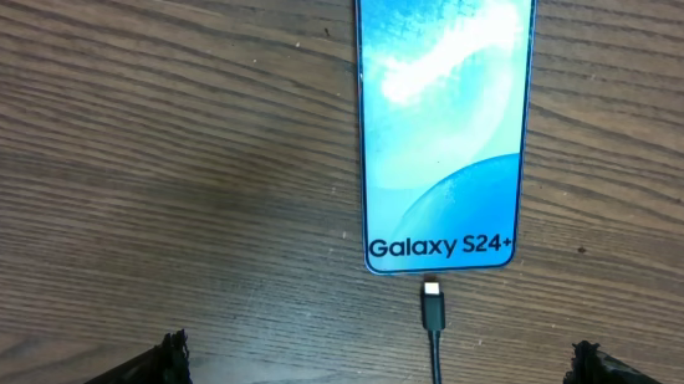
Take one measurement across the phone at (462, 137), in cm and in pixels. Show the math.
Physical span ≈ 7.5 cm
Opposite edges: (361, 137), (525, 137)
Span in the image = 525 - 361 = 164 px
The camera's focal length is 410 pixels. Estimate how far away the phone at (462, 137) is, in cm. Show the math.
Distance from the camera = focal length × physical span / span in the image = 410 × 7.5 / 164 = 18.8 cm
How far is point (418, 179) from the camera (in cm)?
18.6
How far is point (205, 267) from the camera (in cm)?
19.7
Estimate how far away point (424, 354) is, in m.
0.224
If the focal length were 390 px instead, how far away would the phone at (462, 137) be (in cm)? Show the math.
Distance from the camera = focal length × physical span / span in the image = 390 × 7.5 / 164 = 17.8 cm
